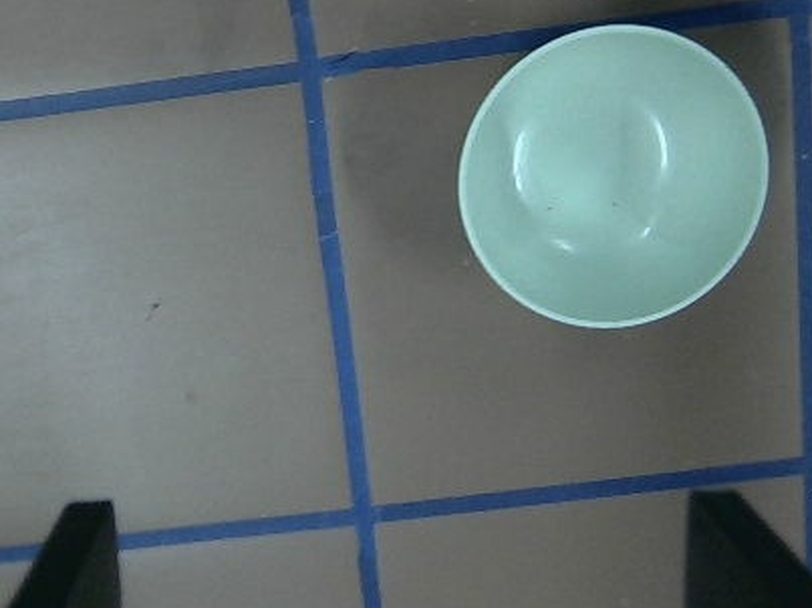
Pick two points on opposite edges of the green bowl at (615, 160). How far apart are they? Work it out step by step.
Physical span ≈ 13.4 cm
Opposite edges: (613, 27), (613, 325)
Span in pixels = 325 − 27 = 298 px
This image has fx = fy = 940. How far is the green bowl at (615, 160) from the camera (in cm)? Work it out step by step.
Distance from the camera = focal length × physical span ÷ span in pixels = 940 × 13.4 ÷ 298 = 42.3 cm
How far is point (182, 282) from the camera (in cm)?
48.2
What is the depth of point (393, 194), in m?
0.47
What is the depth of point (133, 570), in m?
0.51
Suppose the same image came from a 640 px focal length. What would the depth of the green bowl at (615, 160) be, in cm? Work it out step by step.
Distance from the camera = focal length × physical span ÷ span in pixels = 640 × 13.4 ÷ 298 = 28.8 cm
